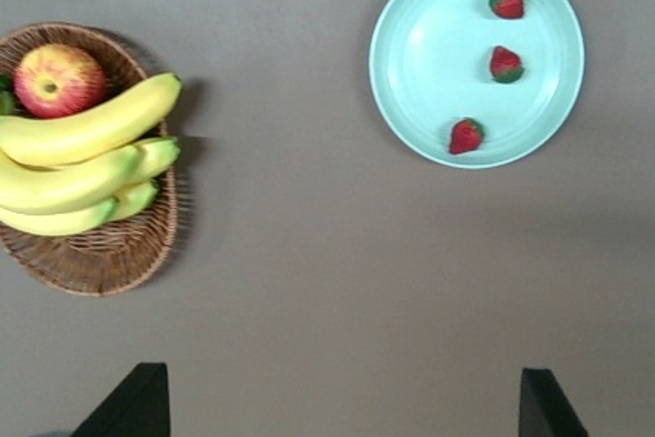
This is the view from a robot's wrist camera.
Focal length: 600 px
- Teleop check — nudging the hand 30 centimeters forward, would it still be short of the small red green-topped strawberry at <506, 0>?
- Yep
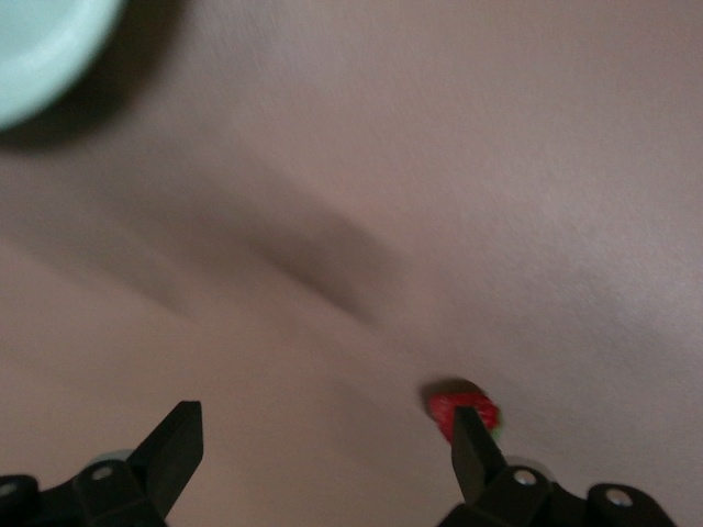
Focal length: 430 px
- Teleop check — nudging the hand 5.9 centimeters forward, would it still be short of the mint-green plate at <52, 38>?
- Nope
